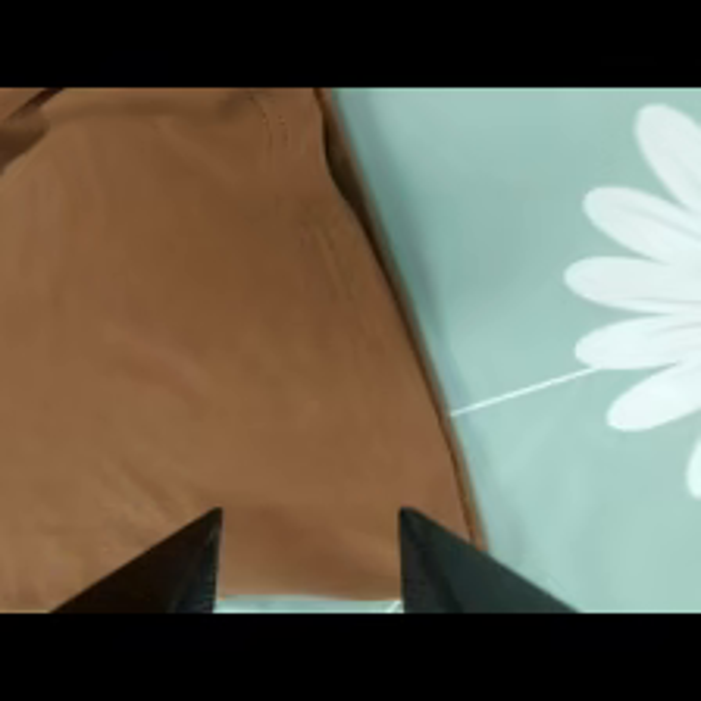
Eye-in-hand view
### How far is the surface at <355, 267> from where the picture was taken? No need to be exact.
~25 centimetres

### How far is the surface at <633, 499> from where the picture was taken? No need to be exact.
~22 centimetres

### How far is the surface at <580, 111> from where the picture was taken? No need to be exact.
~19 centimetres

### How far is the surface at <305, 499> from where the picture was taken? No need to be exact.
~29 centimetres

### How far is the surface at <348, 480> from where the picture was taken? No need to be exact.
~28 centimetres

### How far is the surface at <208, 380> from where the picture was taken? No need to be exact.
~30 centimetres

